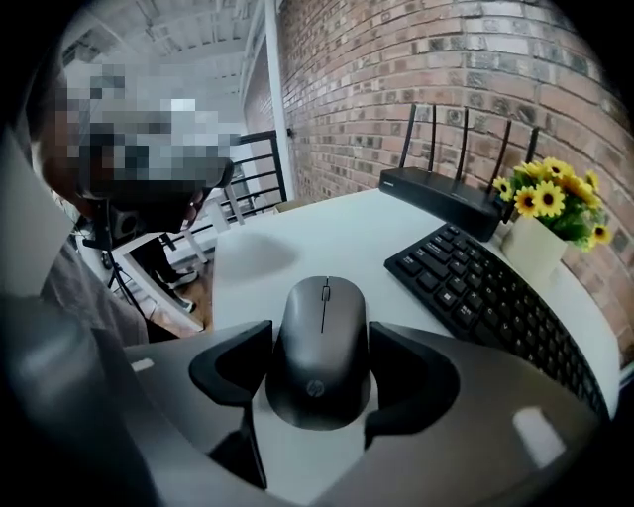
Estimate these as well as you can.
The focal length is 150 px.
How far into the scene is the dark grey mouse at <321, 348>, counting from the camera, in inches? Reply in plain English.
The camera is separated from the dark grey mouse at <321, 348> by 3.0 in.
Q: distance between the dark grey mouse at <321, 348> and the spot at <251, 311>, in inches? Reply in plain English.
A string stretched from the dark grey mouse at <321, 348> to the spot at <251, 311> would measure 3.1 in.
Which is further into the scene, the spot at <319, 210> or the spot at <180, 282>? Reply in plain English.
Of the two, the spot at <319, 210> and the spot at <180, 282>, the farther is the spot at <180, 282>.
The spot at <251, 311> and the spot at <262, 116>: which is further from the camera? Reply in plain English.
From the camera's viewpoint, the farther of the spot at <251, 311> and the spot at <262, 116> is the spot at <262, 116>.
How do the spot at <364, 225> and the spot at <411, 307> compare, which is closer to the camera? Reply in plain English.
In this photo, of the spot at <364, 225> and the spot at <411, 307>, the one closer to the camera is the spot at <411, 307>.
